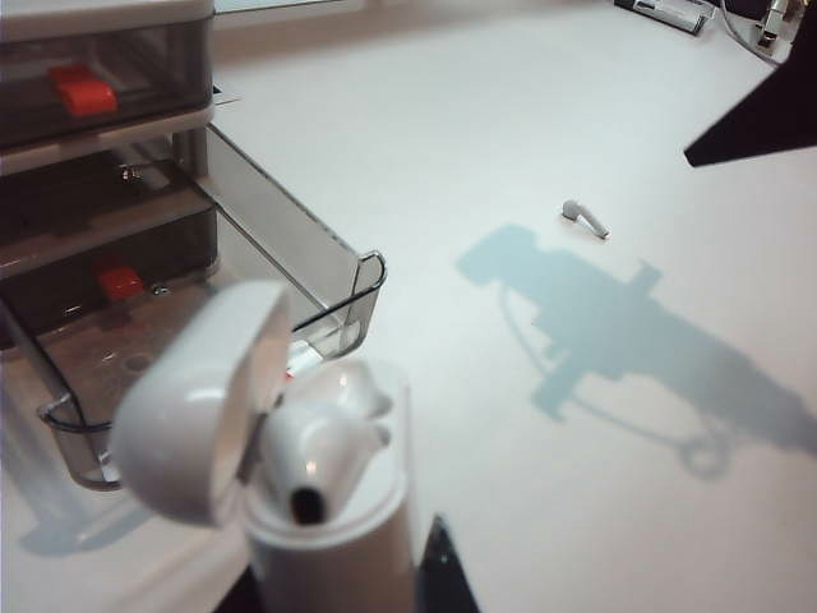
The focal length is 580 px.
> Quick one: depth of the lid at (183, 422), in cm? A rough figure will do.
6 cm.
